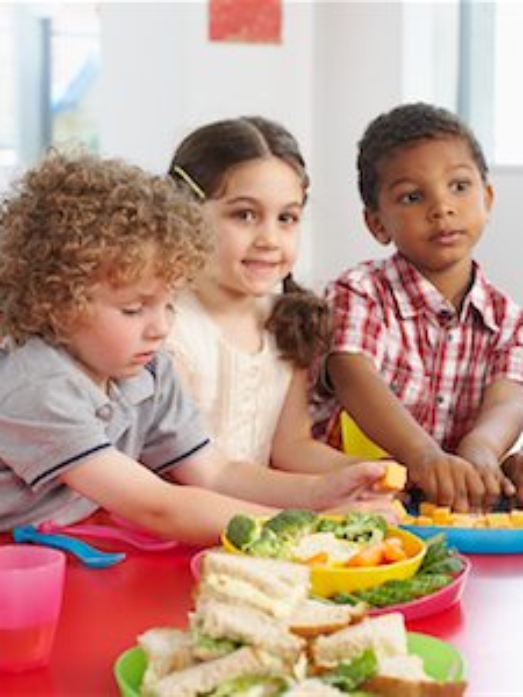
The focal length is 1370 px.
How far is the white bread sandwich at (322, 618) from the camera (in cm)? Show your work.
Edges: (288, 626), (365, 607)
Real span ≈ 5.2 cm
Span in pixels = √((365 − 288)² + (626 − 607)²) = 79 px
Depth = focal length × real span / span in pixels = 1370 × 5.2 / 79 = 90.2 cm
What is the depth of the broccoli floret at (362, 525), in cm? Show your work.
Edges: (338, 526), (387, 529)
Real span ≈ 4.3 cm
Span in pixels = √((387 − 338)² + (529 − 526)²) = 49 px
Depth = focal length × real span / span in pixels = 1370 × 4.3 / 49 = 120.2 cm
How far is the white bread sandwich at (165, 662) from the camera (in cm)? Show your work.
Edges: (150, 629), (150, 691)
Real span ≈ 3.9 cm
Span in pixels = 691 − 629 = 62 px
Depth = focal length × real span / span in pixels = 1370 × 3.9 / 62 = 86.2 cm
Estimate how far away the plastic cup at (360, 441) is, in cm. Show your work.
Edges: (340, 412), (385, 458)
Real span ≈ 9.0 cm
Span in pixels = √((385 − 340)² + (458 − 412)²) = 64 px
Depth = focal length × real span / span in pixels = 1370 × 9.0 / 64 = 192.7 cm
